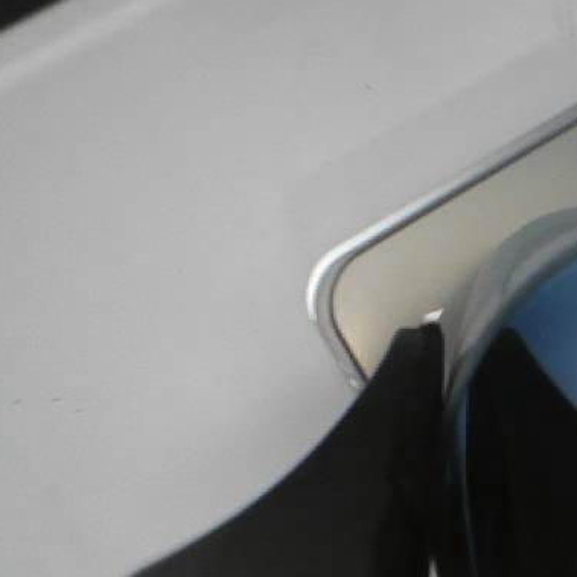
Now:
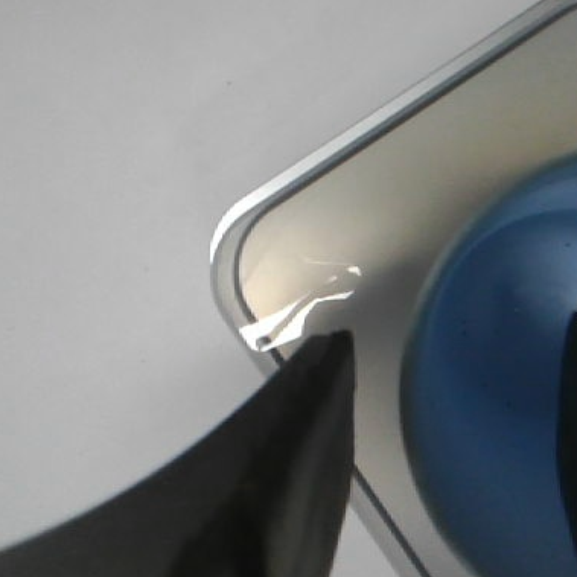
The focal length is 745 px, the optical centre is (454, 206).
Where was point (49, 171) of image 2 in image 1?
[188, 226]
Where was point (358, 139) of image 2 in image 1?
[427, 206]
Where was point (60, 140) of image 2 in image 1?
[197, 203]
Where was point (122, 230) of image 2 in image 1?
[239, 273]
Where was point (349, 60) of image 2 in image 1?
[418, 149]
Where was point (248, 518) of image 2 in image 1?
on the gripper
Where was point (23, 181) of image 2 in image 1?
[168, 233]
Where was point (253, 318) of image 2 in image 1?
[343, 338]
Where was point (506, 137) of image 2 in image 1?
[538, 208]
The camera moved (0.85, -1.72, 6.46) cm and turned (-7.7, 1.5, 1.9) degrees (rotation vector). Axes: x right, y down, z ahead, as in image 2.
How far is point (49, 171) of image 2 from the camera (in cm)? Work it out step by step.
Match in image 1: (188, 226)
Lens distortion: small
Without the rotation = (188, 226) rotated by (7.7, -1.5, -1.9) degrees = (164, 135)
Disparity in x = 164 - 49 = 115 px
Pixels from centre = 164 - 454 = -290 px
Depth = (focal length * move right - pixels from centre * move ahead) / disparity = (745 * 0.85 - (-290) * 6.46) / 115 = (633.25 - (-1873.4)) / 115 = 2506.65 / 115 = 21.8 cm
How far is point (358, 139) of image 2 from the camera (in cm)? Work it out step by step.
Match in image 1: (427, 206)
Lens distortion: small
Without the rotation = (427, 206) rotated by (7.7, -1.5, -1.9) degrees = (405, 106)
Disparity in x = 405 - 358 = 47 px
Pixels from centre = 405 - 454 = -49 px
Depth = (focal length * move right - pixels from centre * move ahead) / disparity = (745 * 0.85 - (-49) * 6.46) / 47 = (633.25 - (-316.54)) / 47 = 949.79 / 47 = 20.2 cm
